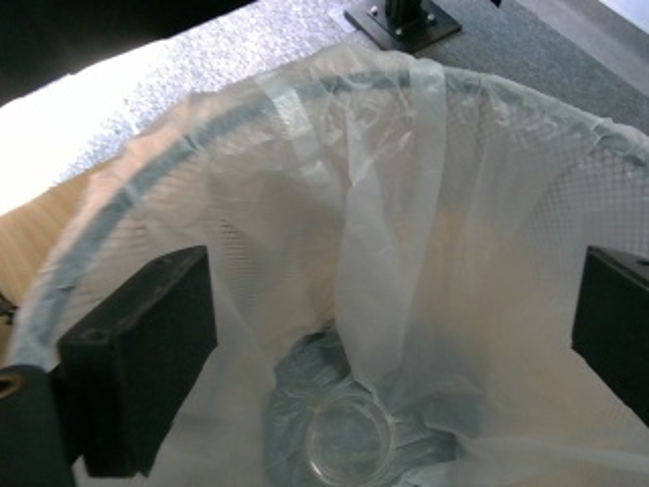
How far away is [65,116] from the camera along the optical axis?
55.38 inches

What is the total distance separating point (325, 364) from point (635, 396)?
31.3 centimetres

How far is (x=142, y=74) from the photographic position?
1.48 metres

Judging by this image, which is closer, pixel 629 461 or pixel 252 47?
pixel 629 461

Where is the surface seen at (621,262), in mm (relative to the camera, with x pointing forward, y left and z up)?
(81, -57, -4)

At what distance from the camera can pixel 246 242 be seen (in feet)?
0.69

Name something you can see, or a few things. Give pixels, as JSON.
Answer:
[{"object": "clear bag", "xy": [402, 234]}]

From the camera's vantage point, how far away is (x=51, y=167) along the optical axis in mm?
1320

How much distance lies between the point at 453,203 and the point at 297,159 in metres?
0.08

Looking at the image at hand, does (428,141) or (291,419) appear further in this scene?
(291,419)

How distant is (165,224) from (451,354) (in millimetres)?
213

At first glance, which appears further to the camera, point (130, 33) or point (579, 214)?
point (130, 33)

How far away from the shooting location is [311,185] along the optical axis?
0.18 m

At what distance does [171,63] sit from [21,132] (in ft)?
1.62

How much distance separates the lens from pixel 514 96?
0.16 metres

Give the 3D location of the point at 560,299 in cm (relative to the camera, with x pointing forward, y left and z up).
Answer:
(19.9, -11.1, -2.6)

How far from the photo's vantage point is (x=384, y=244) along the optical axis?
20.9 cm

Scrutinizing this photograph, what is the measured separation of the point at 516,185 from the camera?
0.601 feet
